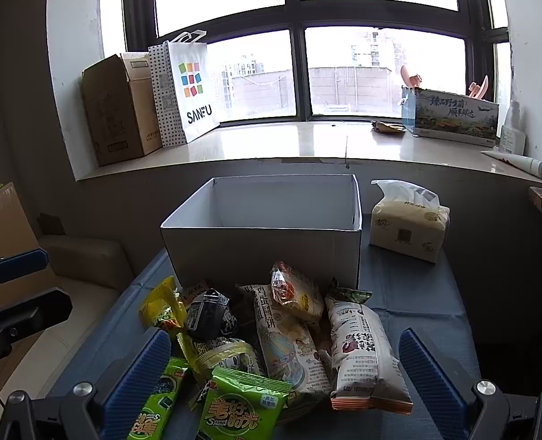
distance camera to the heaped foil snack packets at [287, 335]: 28.3 cm
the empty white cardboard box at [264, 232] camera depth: 35.5 cm
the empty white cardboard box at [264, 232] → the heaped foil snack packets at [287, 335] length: 13.4 cm
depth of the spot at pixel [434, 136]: 73.9 cm
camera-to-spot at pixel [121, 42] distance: 97.0 cm
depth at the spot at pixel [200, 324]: 28.7 cm
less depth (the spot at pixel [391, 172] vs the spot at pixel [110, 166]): the spot at pixel [391, 172]
